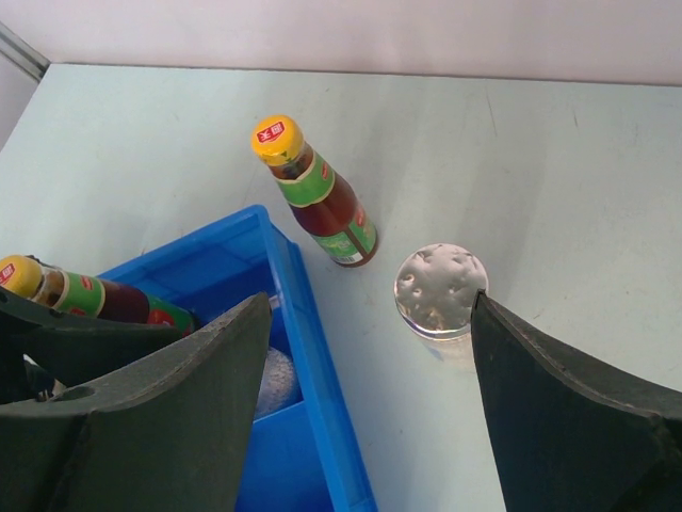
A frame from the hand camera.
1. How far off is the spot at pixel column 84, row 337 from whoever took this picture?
Roughly 0.300 m from the viewpoint.
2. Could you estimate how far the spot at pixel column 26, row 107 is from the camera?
Close to 0.777 m.
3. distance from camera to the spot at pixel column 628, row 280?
That's 0.373 m.
